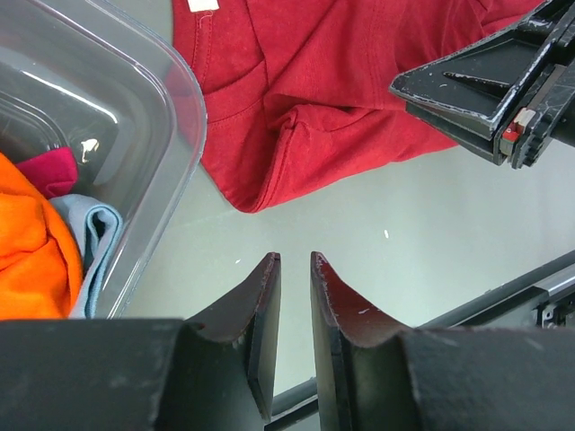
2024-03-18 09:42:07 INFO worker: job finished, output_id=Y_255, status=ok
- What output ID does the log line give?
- The output ID is Y_255.
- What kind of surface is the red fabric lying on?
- A plain, pale, smooth surface
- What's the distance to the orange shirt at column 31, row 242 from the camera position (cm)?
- 17.5 cm
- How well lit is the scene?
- Bright and evenly lit
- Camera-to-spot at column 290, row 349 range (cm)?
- 32.3 cm
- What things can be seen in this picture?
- There is a red garment, a clear plastic tub holding folded fabrics, and black gripper parts.
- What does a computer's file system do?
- It organizes how files are stored, named and found on a storage device.
